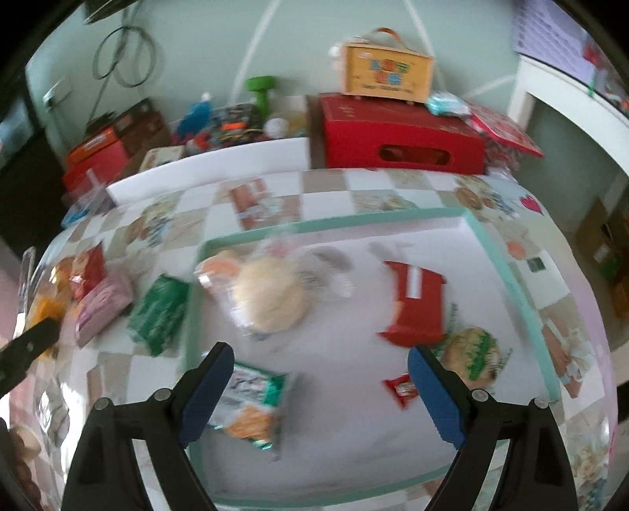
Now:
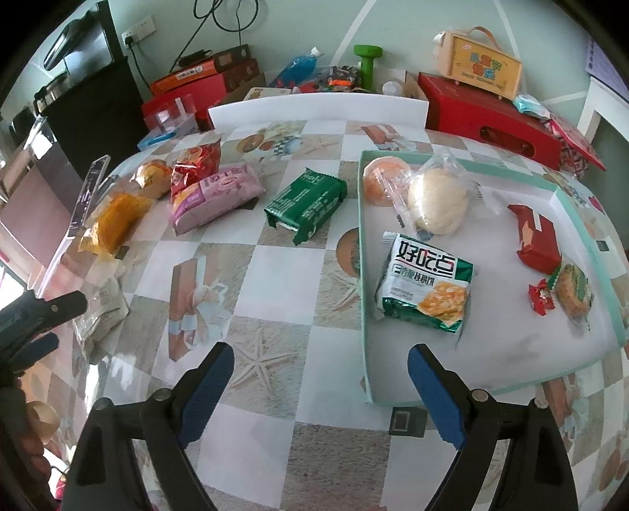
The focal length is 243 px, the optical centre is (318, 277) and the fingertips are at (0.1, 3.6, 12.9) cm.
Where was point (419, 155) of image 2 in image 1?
[264, 231]
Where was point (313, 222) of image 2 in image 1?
[161, 336]
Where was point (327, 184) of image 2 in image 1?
[171, 293]
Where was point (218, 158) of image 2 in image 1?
[101, 263]
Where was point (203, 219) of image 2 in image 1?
[96, 330]
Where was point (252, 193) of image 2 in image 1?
[123, 304]
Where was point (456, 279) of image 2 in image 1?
[263, 402]
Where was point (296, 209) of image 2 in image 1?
[146, 327]
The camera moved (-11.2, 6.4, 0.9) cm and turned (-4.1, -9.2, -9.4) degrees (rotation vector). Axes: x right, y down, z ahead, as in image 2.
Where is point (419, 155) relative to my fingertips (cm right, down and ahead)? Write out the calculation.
In image 1: (264, 231)
Lens distortion: too large to triangulate
Estimated depth: about 21.6 cm
Right of the camera: about 10.6 cm
Down from the camera: about -12.9 cm
Offset = (right, down, depth) - fingertips = (10.6, -12.9, 21.6) - (0.1, 3.6, 12.9) = (10.5, -16.5, 8.7) cm
Would the fingertips close on that exact spot? no
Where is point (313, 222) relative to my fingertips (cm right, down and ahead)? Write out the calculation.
In image 1: (161, 336)
Lens distortion: too large to triangulate
Estimated depth: about 19.5 cm
Right of the camera = (x - centre x) * depth / focal length = (313 - 318) * 19.5 / 243 = -0.4 cm
Down from the camera = (y - centre y) * depth / focal length = (222 - 277) * 19.5 / 243 = -4.4 cm
Offset = (right, down, depth) - fingertips = (-0.4, -4.4, 19.5) - (0.1, 3.6, 12.9) = (-0.5, -8.0, 6.6) cm
Would the fingertips close on that exact spot? no
